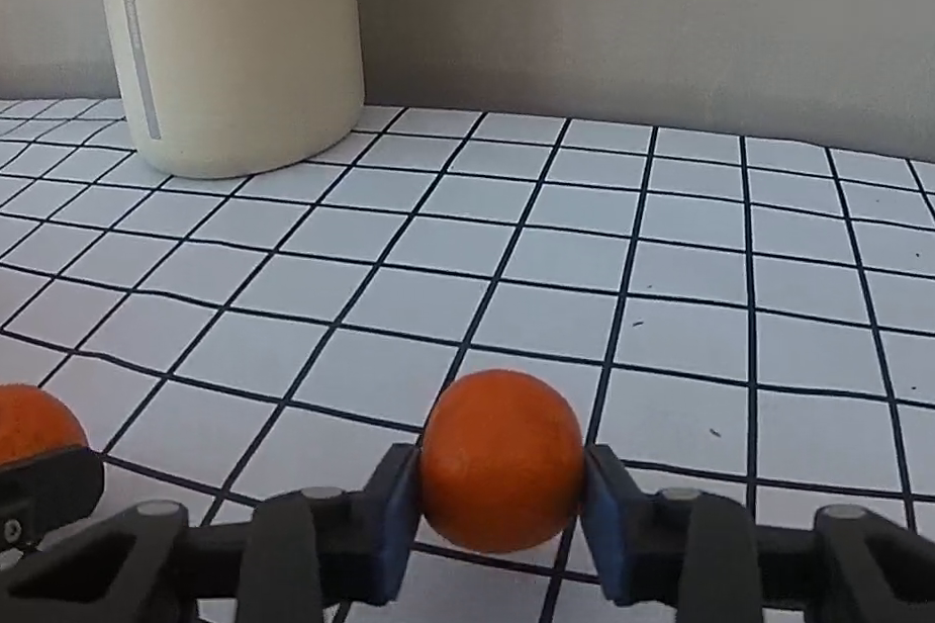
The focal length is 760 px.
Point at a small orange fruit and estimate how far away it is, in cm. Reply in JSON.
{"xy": [499, 461], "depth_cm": 12.8}
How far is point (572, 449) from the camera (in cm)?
13.3
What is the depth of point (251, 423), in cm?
21.8
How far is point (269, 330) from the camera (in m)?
0.257
